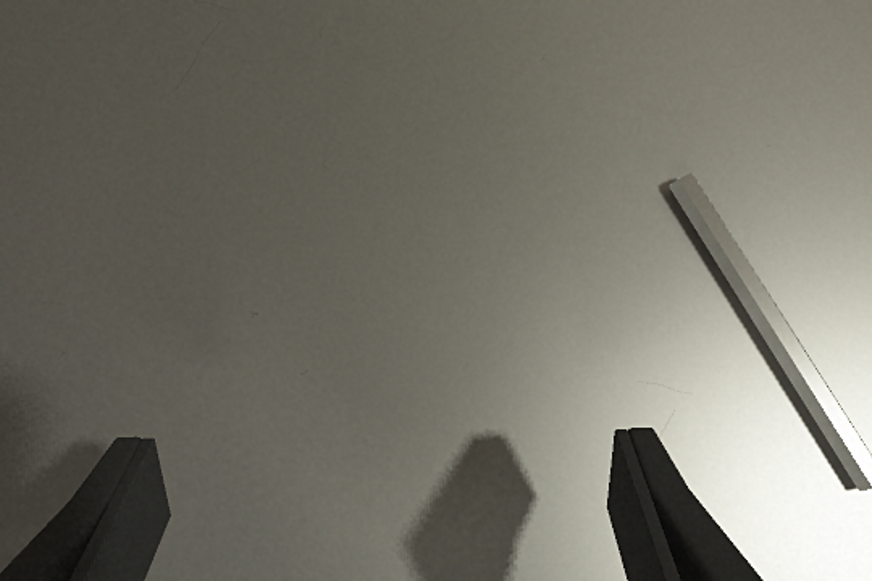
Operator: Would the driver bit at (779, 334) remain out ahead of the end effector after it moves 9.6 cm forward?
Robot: nope
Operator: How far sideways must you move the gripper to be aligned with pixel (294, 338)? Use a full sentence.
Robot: Lining my fingers up with pixel (294, 338) takes a sideways move of 25 mm to the left.
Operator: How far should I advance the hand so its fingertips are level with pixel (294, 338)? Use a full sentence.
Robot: In the pointing direction, the distance still to close between the jaws and pixel (294, 338) is 52 mm.
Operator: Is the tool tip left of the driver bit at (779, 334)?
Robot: yep
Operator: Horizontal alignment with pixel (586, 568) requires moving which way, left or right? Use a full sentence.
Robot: Relative to my fingers, pixel (586, 568) is on my right.
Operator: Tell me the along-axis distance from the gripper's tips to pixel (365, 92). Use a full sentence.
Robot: The axial distance from the jaws to pixel (365, 92) is 96 mm.
